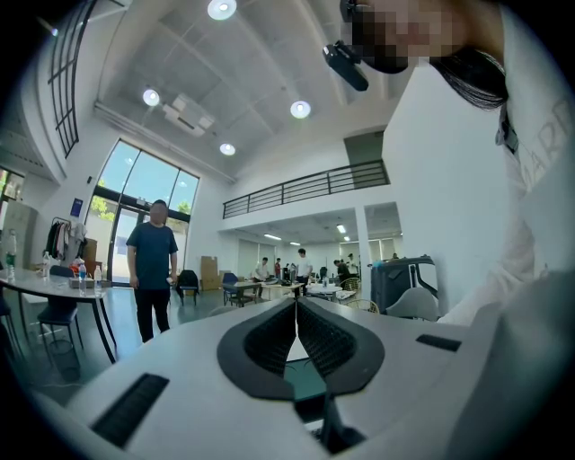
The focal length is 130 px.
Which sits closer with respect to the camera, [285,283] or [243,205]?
[285,283]

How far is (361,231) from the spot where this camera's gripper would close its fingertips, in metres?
3.51

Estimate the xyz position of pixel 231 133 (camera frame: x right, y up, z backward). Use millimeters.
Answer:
(-2426, 3958, -4576)

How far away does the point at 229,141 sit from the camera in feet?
16.17

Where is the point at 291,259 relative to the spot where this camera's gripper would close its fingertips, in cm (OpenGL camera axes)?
(2.2, -138.0, -651.8)

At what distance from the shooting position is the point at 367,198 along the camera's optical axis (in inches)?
127.20

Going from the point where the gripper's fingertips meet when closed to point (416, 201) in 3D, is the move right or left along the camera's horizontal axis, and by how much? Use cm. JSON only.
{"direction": "right", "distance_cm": 216.3}

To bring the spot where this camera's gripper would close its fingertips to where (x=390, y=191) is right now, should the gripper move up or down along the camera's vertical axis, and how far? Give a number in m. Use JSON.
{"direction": "up", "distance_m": 1.044}

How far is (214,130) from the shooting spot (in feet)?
13.90

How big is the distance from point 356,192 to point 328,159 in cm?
165.1

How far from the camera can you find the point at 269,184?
4.94 meters

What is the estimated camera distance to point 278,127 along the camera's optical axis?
4.69 metres

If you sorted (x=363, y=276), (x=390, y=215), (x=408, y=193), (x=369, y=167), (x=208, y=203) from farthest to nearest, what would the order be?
1. (x=208, y=203)
2. (x=390, y=215)
3. (x=369, y=167)
4. (x=363, y=276)
5. (x=408, y=193)

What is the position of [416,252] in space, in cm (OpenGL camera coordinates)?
(228.7, -39.6, -193.9)

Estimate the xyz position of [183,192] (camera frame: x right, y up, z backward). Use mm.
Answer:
(-4235, 1492, -4448)

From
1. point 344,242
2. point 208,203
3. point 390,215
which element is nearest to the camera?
point 390,215

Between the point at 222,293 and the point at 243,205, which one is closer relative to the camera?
the point at 222,293

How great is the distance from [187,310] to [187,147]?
551.7cm

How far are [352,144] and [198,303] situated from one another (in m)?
6.82

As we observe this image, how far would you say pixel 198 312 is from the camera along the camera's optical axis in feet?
7.70

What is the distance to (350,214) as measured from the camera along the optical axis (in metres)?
3.99

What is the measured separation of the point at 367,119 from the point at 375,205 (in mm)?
3449

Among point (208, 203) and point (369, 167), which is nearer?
point (369, 167)

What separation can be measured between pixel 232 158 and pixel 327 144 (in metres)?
4.49

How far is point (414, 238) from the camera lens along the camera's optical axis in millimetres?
2022

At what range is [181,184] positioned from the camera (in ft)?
14.39

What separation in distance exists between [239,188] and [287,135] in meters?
3.09
